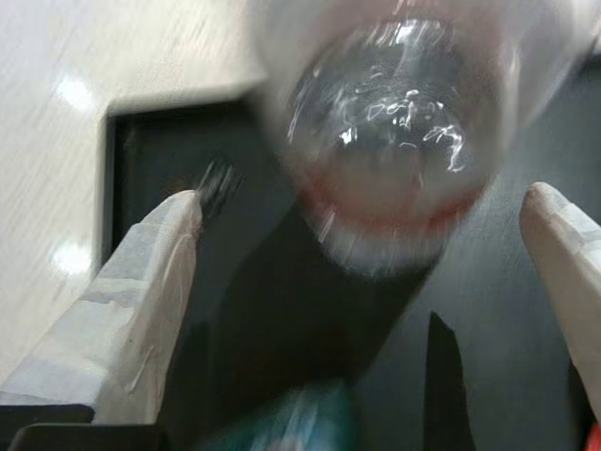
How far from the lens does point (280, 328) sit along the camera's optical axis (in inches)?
7.88

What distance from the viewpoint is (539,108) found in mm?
209

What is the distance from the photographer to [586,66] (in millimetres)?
210

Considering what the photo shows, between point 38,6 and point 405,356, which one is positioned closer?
point 405,356

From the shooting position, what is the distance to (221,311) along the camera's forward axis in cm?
20.6

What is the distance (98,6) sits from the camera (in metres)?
0.275

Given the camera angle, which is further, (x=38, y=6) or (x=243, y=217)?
(x=38, y=6)

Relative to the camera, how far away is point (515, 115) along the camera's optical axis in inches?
8.25

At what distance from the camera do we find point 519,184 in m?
0.200

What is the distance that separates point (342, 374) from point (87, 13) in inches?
9.76

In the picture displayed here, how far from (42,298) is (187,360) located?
8.0 centimetres

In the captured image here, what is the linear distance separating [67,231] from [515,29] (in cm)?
24.2

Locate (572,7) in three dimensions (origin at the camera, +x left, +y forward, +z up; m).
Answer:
(-0.133, 0.222, 0.107)

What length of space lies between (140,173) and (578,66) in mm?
215

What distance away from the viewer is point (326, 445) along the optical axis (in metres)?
0.182

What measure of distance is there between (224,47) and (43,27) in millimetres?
112

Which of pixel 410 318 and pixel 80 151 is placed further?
pixel 80 151

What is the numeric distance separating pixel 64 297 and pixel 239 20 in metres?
0.170

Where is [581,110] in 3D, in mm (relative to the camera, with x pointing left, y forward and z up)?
(-128, 205, 52)

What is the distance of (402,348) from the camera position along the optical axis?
0.622ft

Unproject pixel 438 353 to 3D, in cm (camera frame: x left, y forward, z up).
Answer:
(-5.6, 18.7, -5.3)
